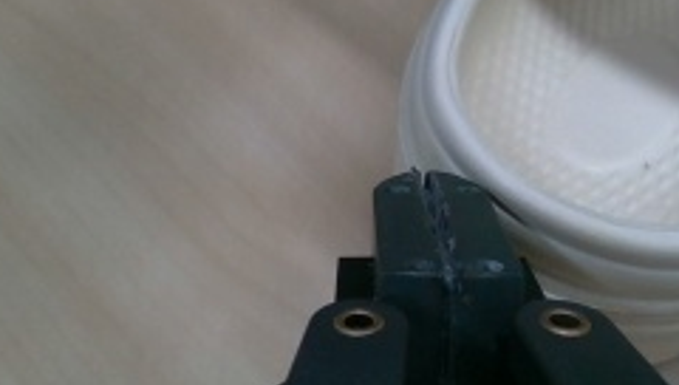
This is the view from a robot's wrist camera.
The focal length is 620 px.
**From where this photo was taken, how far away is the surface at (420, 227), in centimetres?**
The surface at (420, 227) sits about 9.0 centimetres away.

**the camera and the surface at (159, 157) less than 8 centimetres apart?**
no

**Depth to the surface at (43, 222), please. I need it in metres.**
Roughly 0.181 metres from the viewpoint.

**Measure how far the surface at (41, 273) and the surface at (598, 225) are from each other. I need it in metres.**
Somewhere around 0.146 metres.

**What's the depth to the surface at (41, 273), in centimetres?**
Its depth is about 17.3 centimetres.

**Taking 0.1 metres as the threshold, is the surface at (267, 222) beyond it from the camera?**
yes

